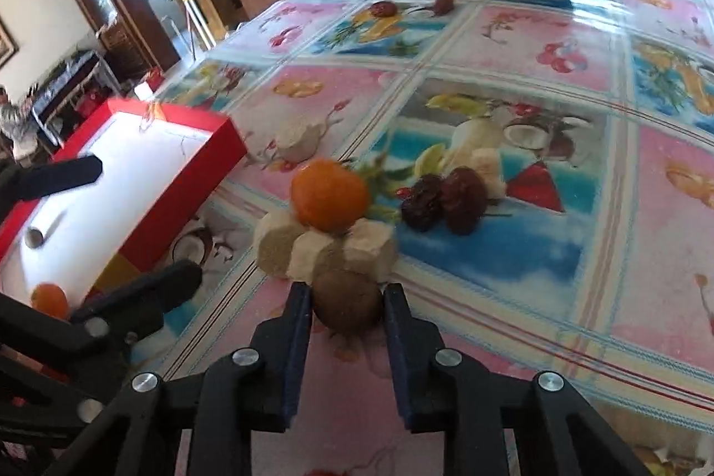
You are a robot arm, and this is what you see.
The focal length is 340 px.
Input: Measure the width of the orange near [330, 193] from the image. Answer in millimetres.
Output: I'd put it at 35 millimetres.
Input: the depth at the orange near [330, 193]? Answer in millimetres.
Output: It's 139 millimetres away.
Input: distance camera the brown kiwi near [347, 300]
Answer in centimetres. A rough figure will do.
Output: Somewhere near 11 centimetres.
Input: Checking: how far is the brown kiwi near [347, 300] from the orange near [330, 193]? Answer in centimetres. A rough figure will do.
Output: About 5 centimetres apart.
